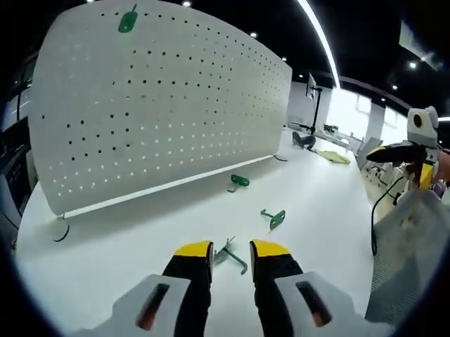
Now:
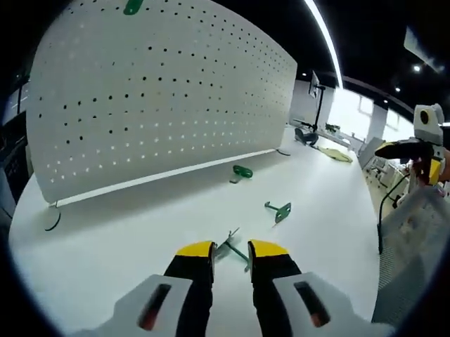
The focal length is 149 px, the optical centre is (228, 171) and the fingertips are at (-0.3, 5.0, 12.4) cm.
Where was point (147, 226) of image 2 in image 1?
[151, 236]
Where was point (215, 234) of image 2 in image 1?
[213, 238]
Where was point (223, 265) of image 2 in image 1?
[221, 269]
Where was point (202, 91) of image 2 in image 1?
[199, 106]
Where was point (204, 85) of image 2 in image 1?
[200, 99]
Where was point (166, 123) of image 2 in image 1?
[165, 139]
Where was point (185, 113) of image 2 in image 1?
[183, 128]
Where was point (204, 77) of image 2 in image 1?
[200, 92]
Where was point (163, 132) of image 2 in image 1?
[163, 147]
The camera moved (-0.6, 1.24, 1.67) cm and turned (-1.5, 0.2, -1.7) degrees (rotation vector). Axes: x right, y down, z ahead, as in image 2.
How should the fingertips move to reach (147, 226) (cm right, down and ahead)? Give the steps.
Same point in image 1: (151, 236)
Lens distortion: too large to triangulate
Estimated depth ≈ 16.0 cm
Right of the camera ≈ -10.4 cm
Down from the camera ≈ 7.0 cm
Offset = (right, down, depth) - fingertips = (-10.4, 7.0, 16.0) - (-0.3, 5.0, 12.4) = (-10.1, 2.0, 3.6) cm
Would the fingertips close on that exact spot? no
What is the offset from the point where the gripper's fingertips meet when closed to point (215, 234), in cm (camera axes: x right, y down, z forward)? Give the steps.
Same point in image 1: (213, 238)
Lens distortion: small
With the camera's turn undone = (213, 238) rotated by (1.5, -0.2, 1.7) degrees = (211, 233)
Parallax in x = 211 - 215 = -4 px, too small to triangulate
Estimated depth ≈ 17.4 cm
Right of the camera ≈ -1.7 cm
Down from the camera ≈ 7.8 cm
Offset = (right, down, depth) - fingertips = (-1.7, 7.8, 17.4) - (-0.3, 5.0, 12.4) = (-1.4, 2.8, 5.0) cm
Would the fingertips close on that exact spot? no
